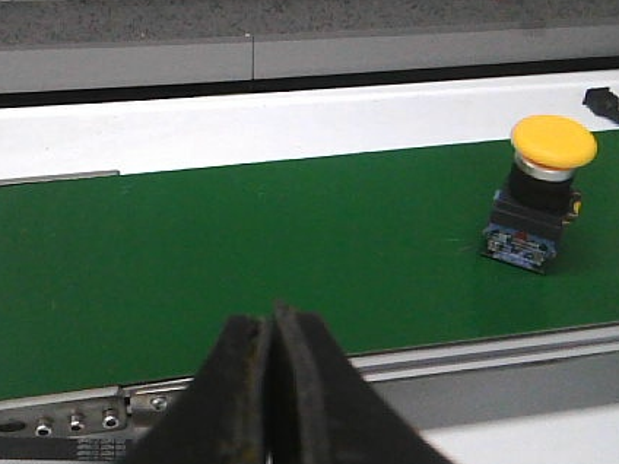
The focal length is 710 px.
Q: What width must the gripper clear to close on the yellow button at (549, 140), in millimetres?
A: 37 mm
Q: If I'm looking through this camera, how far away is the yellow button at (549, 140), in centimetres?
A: 34.1 cm
